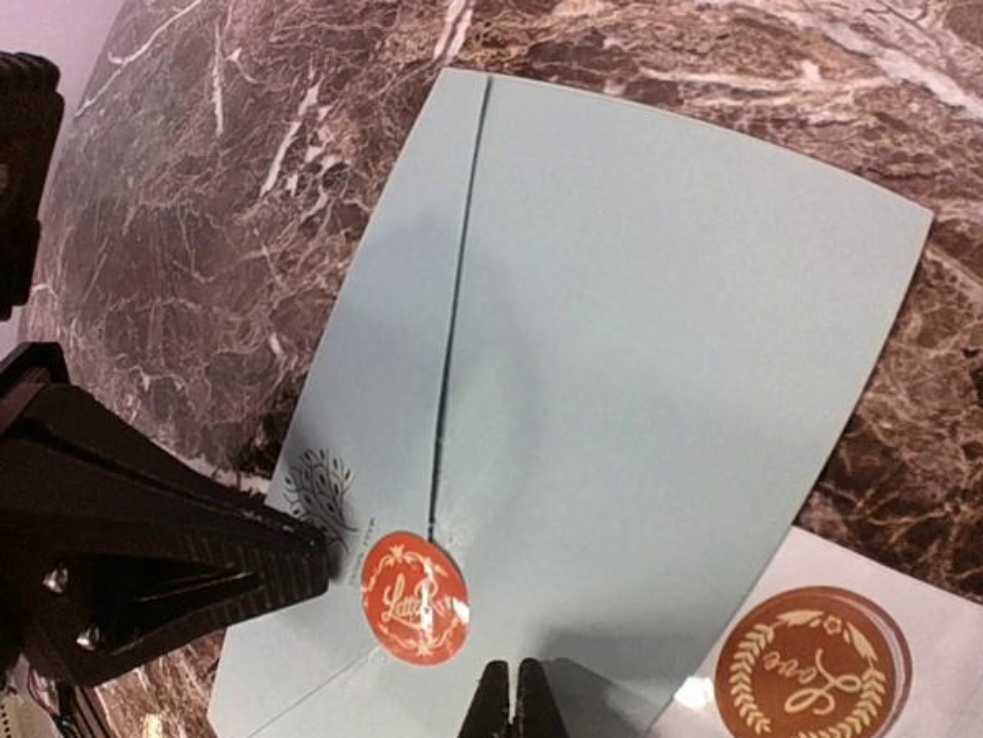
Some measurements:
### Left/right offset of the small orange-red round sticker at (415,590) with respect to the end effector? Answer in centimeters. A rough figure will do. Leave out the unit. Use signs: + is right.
-2

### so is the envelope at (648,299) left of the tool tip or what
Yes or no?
No

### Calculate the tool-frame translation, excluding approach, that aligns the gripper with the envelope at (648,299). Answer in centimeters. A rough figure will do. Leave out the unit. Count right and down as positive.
[2, -6]

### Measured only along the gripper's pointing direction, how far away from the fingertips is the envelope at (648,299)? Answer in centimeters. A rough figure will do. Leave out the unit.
3

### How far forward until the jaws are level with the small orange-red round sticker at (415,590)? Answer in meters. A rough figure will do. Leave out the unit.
0.02

